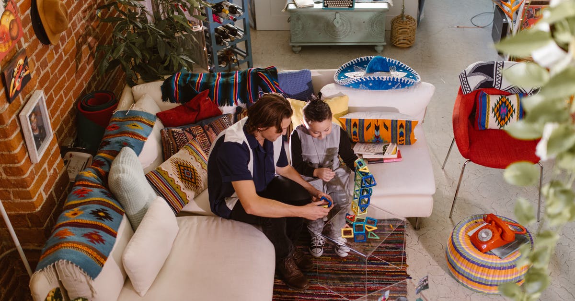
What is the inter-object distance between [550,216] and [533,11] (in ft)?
15.4

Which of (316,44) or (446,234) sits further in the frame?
(316,44)

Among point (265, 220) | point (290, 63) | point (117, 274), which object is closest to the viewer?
point (117, 274)

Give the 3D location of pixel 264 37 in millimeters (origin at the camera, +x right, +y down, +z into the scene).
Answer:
(-277, -1345, 6016)

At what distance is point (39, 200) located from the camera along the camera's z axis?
2.52 metres

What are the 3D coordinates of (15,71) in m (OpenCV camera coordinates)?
(-1.22, -0.36, 2.27)

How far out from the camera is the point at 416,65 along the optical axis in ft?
17.3

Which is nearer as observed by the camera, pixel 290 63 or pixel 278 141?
pixel 278 141

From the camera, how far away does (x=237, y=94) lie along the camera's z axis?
352cm

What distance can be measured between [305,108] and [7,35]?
1.50 m

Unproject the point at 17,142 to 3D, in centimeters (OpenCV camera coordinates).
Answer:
(-124, -4, 232)

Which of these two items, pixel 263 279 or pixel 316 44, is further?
pixel 316 44

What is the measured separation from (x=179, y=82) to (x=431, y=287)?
212 cm

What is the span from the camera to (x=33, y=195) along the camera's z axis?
2.46 m

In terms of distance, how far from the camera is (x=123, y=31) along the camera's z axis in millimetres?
3619

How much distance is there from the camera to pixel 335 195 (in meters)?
3.04

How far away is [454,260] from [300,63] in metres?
3.09

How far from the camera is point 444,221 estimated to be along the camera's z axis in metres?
3.34

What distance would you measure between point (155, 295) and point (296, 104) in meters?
1.58

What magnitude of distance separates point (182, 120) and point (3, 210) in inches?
54.6

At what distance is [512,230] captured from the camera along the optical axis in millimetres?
2867

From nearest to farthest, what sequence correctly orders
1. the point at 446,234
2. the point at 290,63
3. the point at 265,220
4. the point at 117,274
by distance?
the point at 117,274 < the point at 265,220 < the point at 446,234 < the point at 290,63

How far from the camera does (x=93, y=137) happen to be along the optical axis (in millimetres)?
3275
